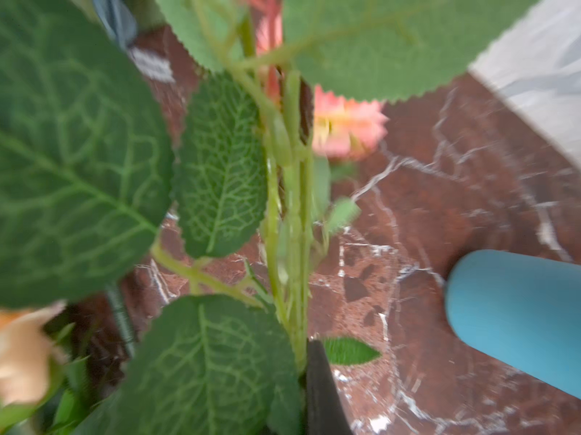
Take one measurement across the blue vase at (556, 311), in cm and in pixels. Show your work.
True size ≈ 8.8 cm
Endpoints: (543, 381), (566, 263)
Apparent size = sqrt((566 - 543)^2 + (381 - 263)^2) = 120 px
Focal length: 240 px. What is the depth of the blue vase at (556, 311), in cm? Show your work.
Depth = focal length * true size / apparent size = 240 * 8.8 / 120 = 17.6 cm
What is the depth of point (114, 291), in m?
0.167
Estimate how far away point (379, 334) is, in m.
0.246
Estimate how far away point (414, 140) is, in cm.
26.0
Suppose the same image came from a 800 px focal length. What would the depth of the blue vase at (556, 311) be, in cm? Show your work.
Depth = focal length * true size / apparent size = 800 * 8.8 / 120 = 58.7 cm
